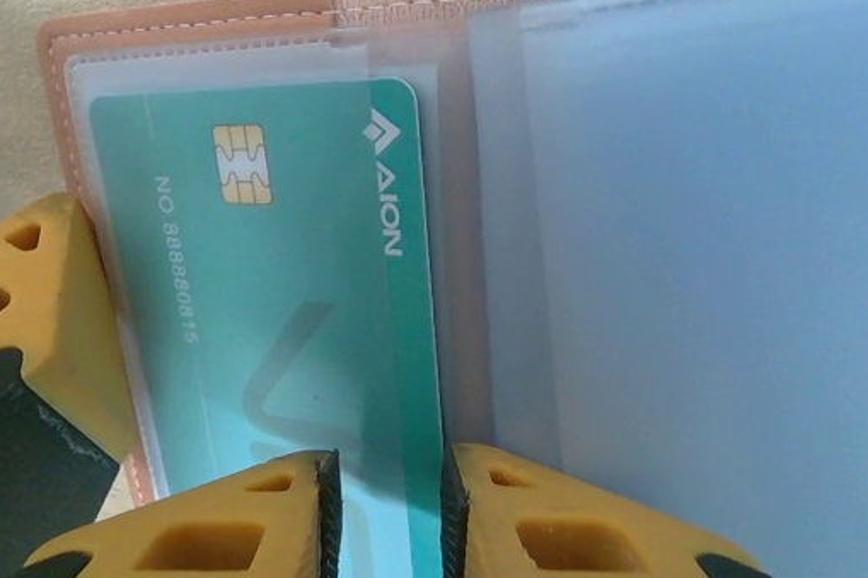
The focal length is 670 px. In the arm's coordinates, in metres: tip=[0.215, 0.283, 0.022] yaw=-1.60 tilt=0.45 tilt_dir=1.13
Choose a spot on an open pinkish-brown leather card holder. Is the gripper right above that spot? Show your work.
Open pinkish-brown leather card holder: at (190, 12)
Where the gripper would land: (403, 463)
Gap right in the picture ~ -0.037 m
Gap up in the picture ~ 0.063 m
Picture right, in the arm's axes = (cos(yaw), sin(yaw)) = (cos(-1.60), sin(-1.60)) = (-0.029, -1.000)
Picture up, in the arm's axes = (-sin(yaw), cos(yaw)) = (1.000, -0.029)
Move = gap right * picture right + gap up * picture up = -0.037 * (-0.029, -1.000) + 0.063 * (1.000, -0.029) = (0.064, 0.035) m
Target = tip + move = (0.215, 0.283) + (0.064, 0.035) = (0.279, 0.318) m
Distance to move = sqrt(0.064**2 + 0.035**2) = 0.073 m
Lined up (within 0.02 m)? 0.073 >= 0.02, so no
